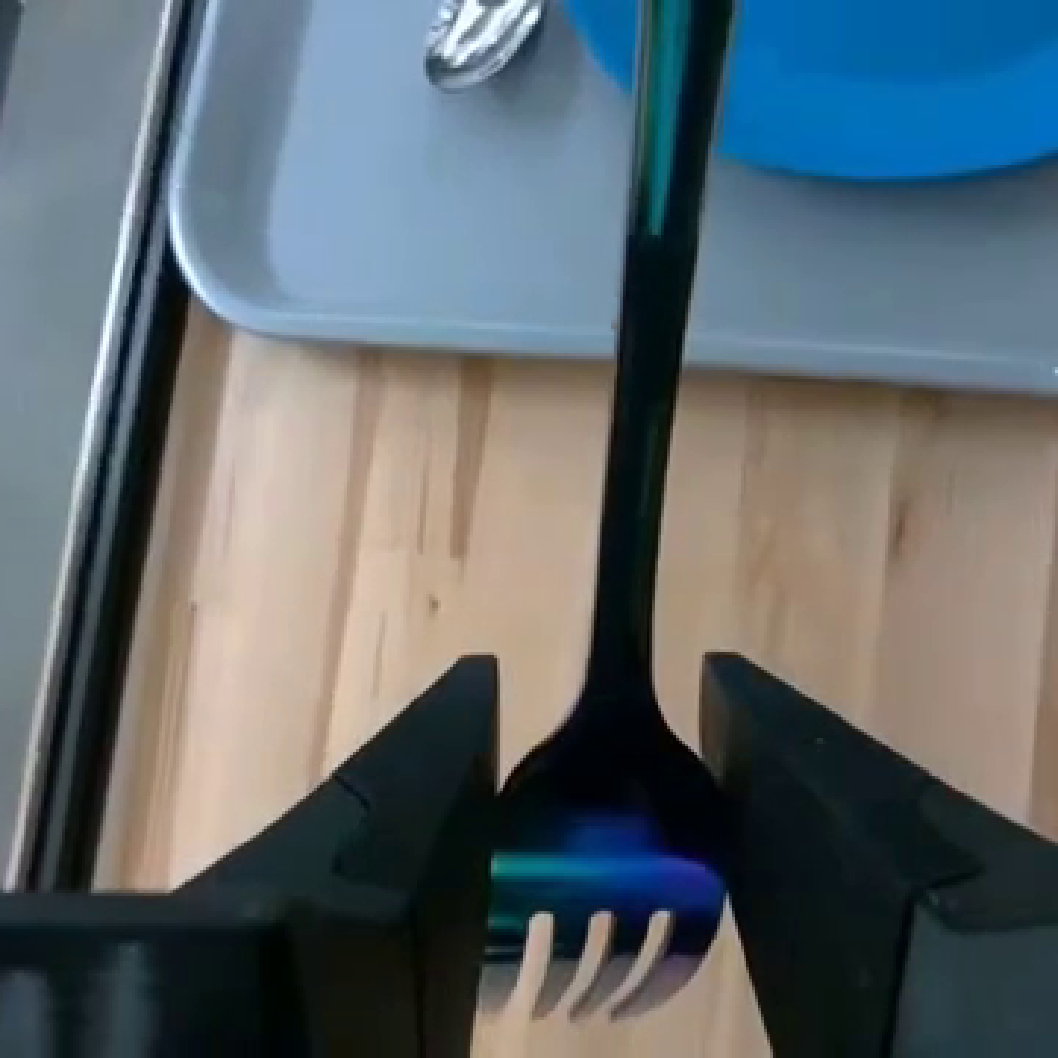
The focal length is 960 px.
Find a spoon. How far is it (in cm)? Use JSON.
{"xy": [462, 63], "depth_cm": 33.0}
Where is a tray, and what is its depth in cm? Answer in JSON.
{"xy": [395, 210], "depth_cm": 35.8}
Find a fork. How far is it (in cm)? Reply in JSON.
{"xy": [612, 812], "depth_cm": 9.5}
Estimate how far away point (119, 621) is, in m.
0.376
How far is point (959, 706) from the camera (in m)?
0.269
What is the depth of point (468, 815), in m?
0.076
